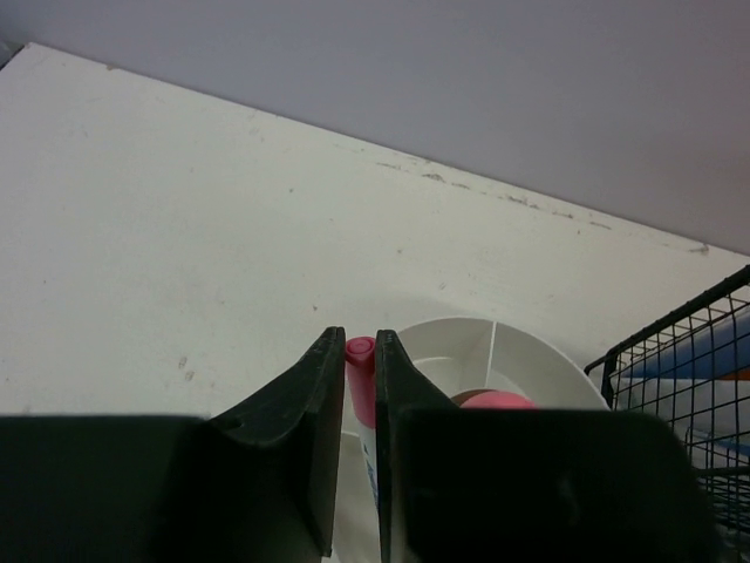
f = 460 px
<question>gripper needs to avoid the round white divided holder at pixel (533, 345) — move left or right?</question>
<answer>left</answer>
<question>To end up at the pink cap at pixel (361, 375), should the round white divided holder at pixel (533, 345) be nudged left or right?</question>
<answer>left</answer>
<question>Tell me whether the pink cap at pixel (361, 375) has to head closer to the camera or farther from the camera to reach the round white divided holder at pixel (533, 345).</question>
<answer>farther</answer>
